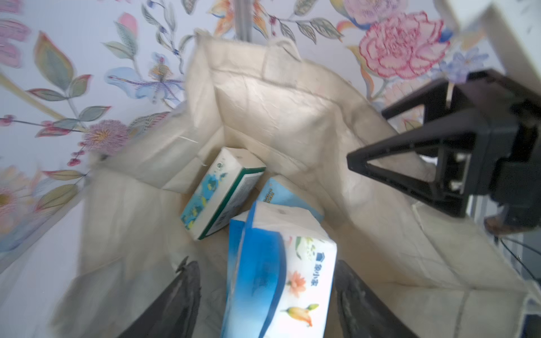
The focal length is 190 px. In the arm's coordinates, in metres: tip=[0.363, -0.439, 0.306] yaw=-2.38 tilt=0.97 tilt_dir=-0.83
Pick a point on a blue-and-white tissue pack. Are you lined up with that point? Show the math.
Blue-and-white tissue pack: pixel (278, 277)
Going straight down, the gripper lands at: (266, 273)
Offset right in the picture ≈ 0.007 m
Offset up in the picture ≈ -0.003 m
Picture right, in the arm's axes = (cos(yaw), sin(yaw)) = (cos(-2.38), sin(-2.38)) = (-0.724, -0.690)
Picture up, in the arm's axes = (-sin(yaw), cos(yaw)) = (0.690, -0.724)
Move = offset right × picture right + offset up × picture up = 0.007 × (-0.724, -0.690) + (-0.003) × (0.690, -0.724) = (-0.007, -0.003) m
Goal = tip + move = (0.363, -0.439) + (-0.007, -0.003) = (0.356, -0.442) m
Distance to move = √((-0.007)² + (-0.003)²) = 0.008 m
Lined up (within 0.02 m)? 0.008 < 0.02, so yes
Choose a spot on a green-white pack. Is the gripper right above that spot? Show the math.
Green-white pack: pixel (222, 190)
Going straight down, the gripper lands at: (266, 273)
Offset right in the picture ≈ -0.063 m
Offset up in the picture ≈ 0.102 m
Picture right, in the arm's axes = (cos(yaw), sin(yaw)) = (cos(-2.38), sin(-2.38)) = (-0.724, -0.690)
Picture up, in the arm's axes = (-sin(yaw), cos(yaw)) = (0.690, -0.724)
Move = offset right × picture right + offset up × picture up = -0.063 × (-0.724, -0.690) + 0.102 × (0.690, -0.724) = (0.116, -0.030) m
Goal = tip + move = (0.363, -0.439) + (0.116, -0.030) = (0.479, -0.469) m
Distance to move = √(0.116² + (-0.030)²) = 0.120 m
Lined up (within 0.02 m)? 0.120 ≥ 0.02, so no
